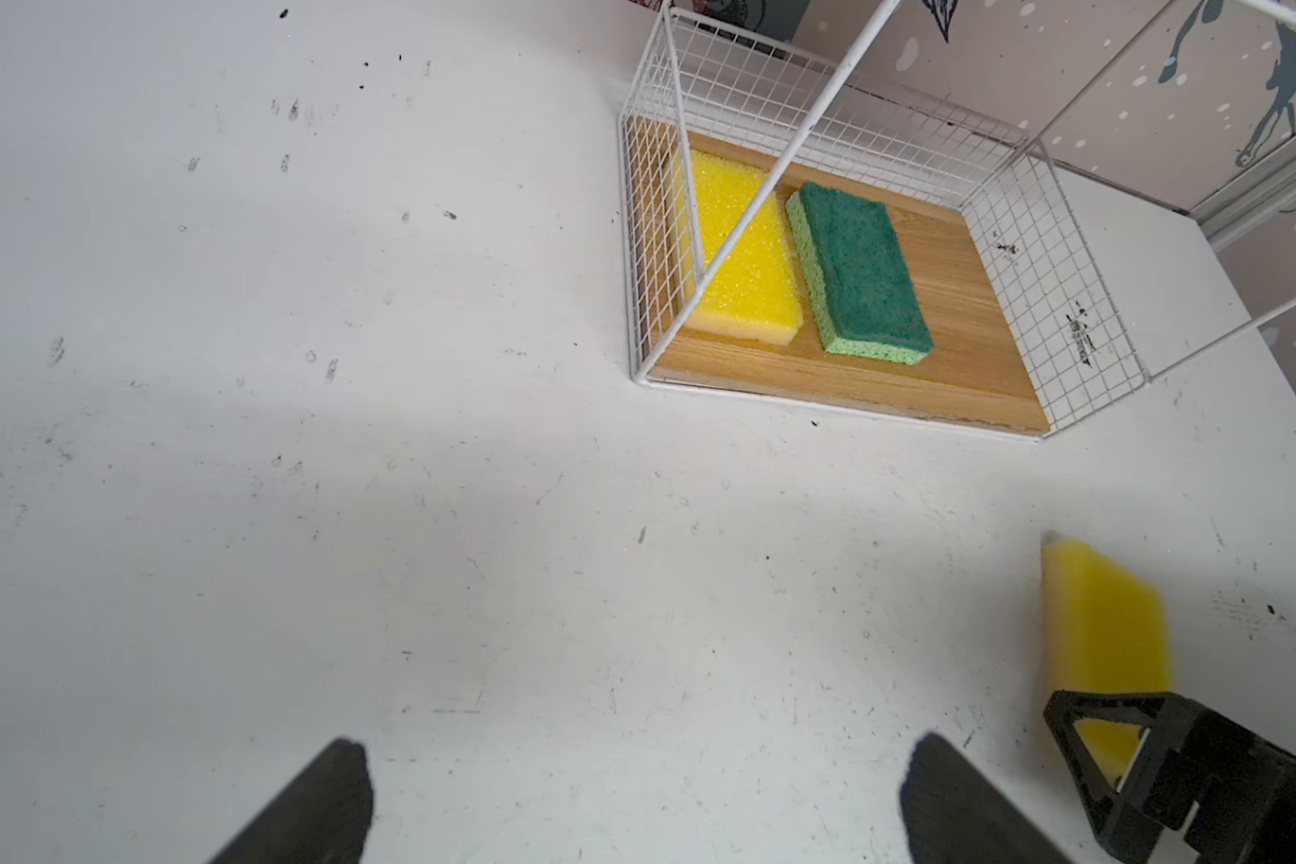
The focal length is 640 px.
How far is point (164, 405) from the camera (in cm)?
25.8
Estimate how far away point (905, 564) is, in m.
0.351
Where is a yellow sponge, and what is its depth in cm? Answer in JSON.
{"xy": [753, 297], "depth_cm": 35.7}
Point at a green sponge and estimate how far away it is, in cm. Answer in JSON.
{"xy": [866, 308], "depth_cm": 38.6}
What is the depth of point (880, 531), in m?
0.356
